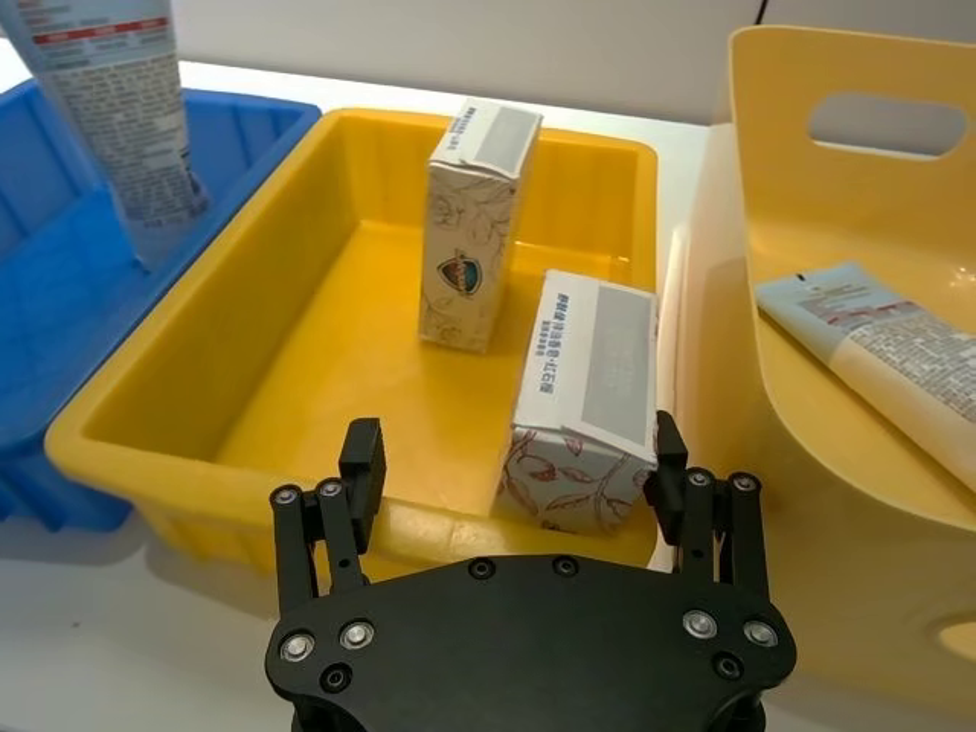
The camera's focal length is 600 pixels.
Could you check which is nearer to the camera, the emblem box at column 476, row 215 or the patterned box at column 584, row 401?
patterned box

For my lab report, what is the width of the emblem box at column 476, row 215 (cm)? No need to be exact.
4

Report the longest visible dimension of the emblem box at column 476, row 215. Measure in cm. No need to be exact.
11

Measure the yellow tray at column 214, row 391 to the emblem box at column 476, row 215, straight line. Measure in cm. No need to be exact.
13

